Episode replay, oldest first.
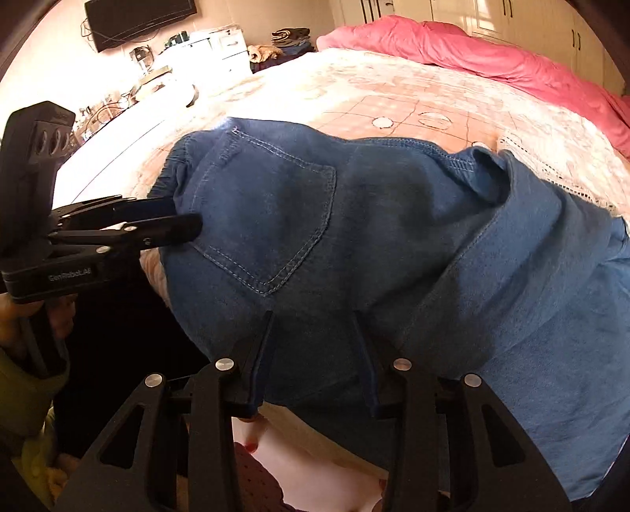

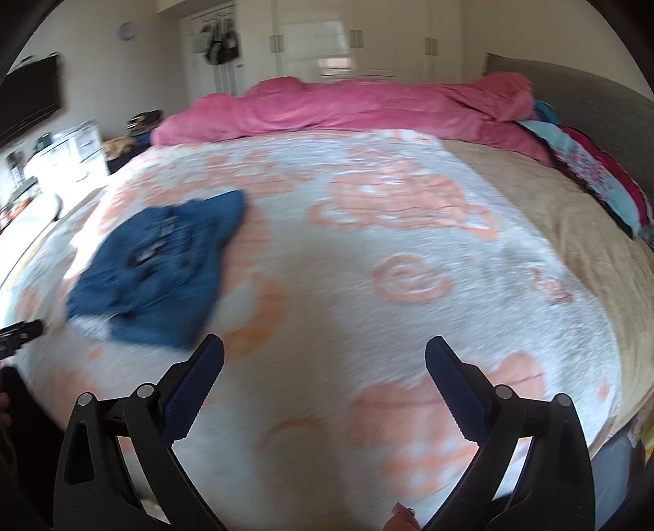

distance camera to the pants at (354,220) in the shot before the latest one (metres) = 0.126
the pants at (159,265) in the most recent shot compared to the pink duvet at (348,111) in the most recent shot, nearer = pants
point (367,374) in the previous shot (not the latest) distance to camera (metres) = 0.075
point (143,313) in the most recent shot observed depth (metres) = 0.178
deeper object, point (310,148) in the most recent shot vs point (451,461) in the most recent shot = point (310,148) in the most recent shot
